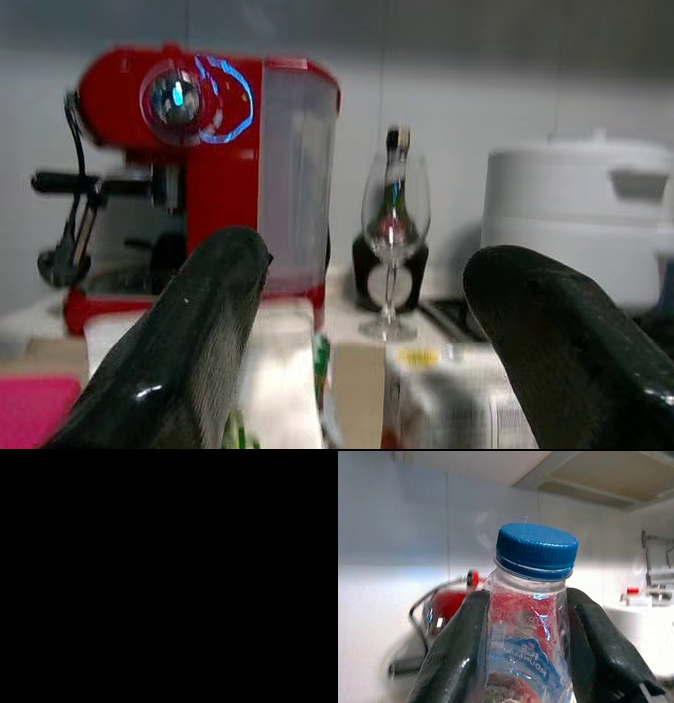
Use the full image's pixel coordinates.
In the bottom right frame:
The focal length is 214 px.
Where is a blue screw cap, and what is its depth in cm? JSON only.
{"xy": [536, 551], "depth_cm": 6.6}
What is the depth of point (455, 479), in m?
0.464
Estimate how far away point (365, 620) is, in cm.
37.1
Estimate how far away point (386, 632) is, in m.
0.385
